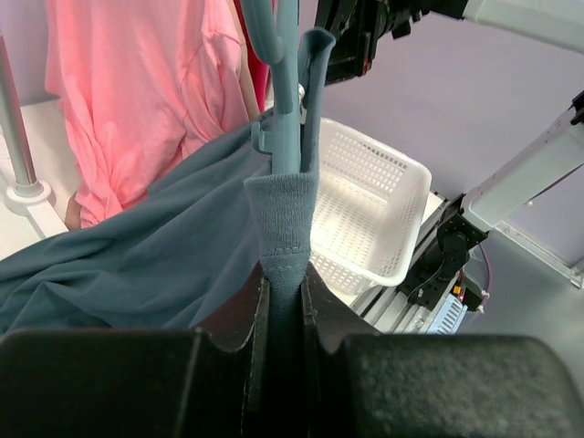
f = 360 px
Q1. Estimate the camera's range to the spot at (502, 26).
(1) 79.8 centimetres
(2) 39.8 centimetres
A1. 2

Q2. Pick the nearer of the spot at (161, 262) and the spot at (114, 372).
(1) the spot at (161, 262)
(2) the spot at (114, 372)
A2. 2

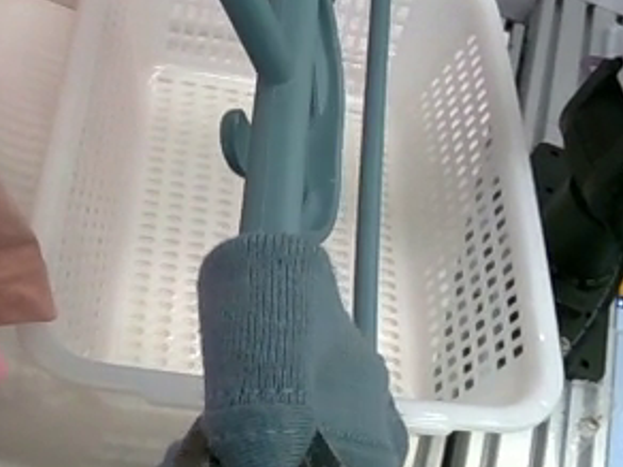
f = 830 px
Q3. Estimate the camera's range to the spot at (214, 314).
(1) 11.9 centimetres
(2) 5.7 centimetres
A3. 1

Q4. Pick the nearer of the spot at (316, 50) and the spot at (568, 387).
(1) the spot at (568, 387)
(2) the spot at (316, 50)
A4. 2

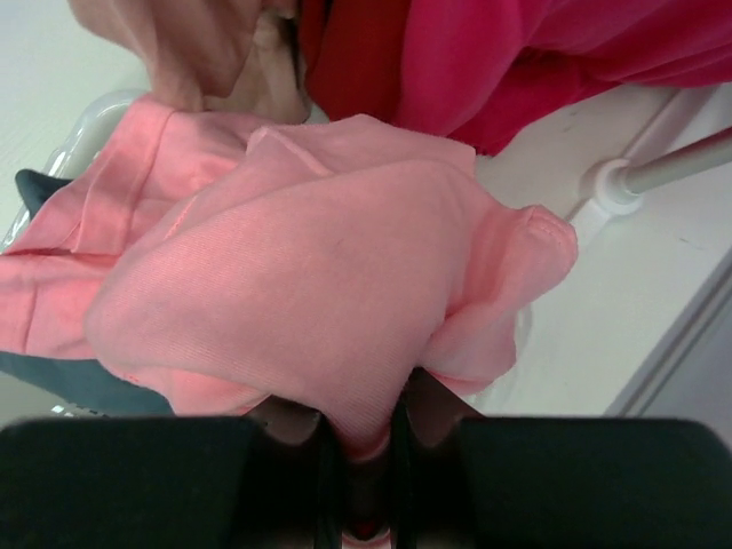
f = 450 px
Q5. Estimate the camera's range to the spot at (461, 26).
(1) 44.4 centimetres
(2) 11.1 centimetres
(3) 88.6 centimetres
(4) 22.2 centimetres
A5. 4

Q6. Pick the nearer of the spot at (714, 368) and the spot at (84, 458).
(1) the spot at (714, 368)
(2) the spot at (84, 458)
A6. 2

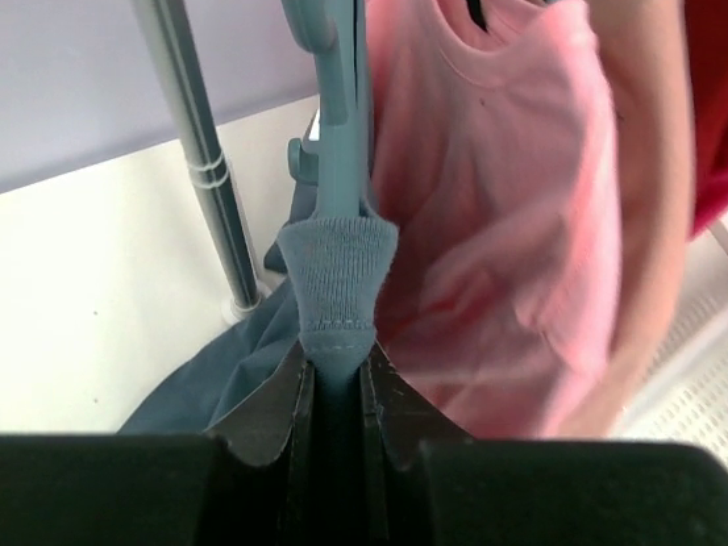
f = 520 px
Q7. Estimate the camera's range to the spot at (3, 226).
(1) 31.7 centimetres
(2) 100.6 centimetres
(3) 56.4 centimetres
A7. 3

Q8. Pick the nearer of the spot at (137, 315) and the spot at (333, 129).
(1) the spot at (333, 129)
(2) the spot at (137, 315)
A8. 1

